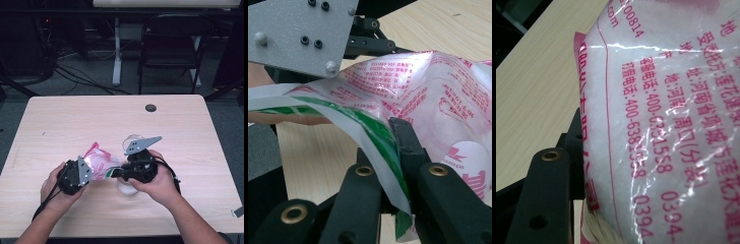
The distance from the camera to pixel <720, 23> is 3.1 inches.
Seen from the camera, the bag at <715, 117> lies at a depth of 2.8 inches.
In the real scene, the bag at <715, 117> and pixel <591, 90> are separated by 1.9 inches, point to point.
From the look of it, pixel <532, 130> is 11.2 inches from the camera.
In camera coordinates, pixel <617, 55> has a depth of 3.7 inches.
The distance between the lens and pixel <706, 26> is 3.2 inches.
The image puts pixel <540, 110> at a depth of 11.6 inches.
